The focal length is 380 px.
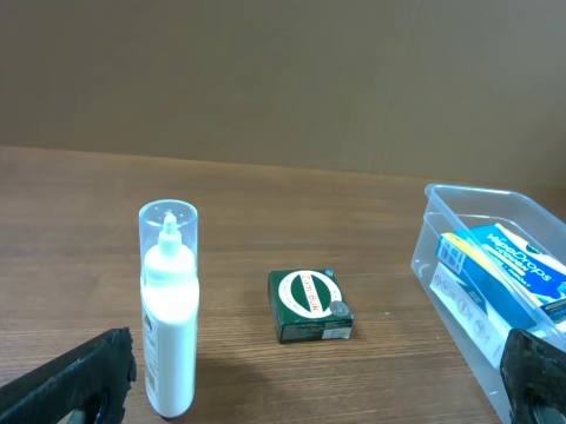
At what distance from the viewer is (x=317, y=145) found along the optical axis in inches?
24.00

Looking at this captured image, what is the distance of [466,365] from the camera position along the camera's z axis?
1.006 ft

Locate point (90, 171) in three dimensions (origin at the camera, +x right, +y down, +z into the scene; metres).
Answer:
(-0.253, -0.054, 0.534)

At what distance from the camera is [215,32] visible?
0.514 m

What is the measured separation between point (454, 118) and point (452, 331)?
15.62 inches

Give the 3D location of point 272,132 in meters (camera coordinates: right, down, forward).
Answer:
(-0.014, -0.122, 0.593)

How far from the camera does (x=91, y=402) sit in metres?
0.086

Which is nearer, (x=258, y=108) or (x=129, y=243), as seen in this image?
(x=129, y=243)

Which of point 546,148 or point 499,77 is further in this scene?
point 546,148

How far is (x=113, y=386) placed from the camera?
9.1 cm

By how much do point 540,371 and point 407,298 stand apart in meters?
0.314

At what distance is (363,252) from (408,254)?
5.5 centimetres

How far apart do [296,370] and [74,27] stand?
48.8 centimetres

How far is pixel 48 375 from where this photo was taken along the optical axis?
0.240 ft

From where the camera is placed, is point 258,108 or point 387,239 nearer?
point 387,239

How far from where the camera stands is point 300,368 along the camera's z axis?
29.4cm

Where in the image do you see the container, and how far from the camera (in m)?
(460,309), 0.327 m

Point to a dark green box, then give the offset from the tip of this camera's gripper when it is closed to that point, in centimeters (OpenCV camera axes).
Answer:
(310, 305), offset (1.5, 4.5, 22.7)

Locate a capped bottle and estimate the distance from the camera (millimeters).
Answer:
(169, 312), 207 millimeters

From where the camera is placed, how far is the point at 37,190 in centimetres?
47.9
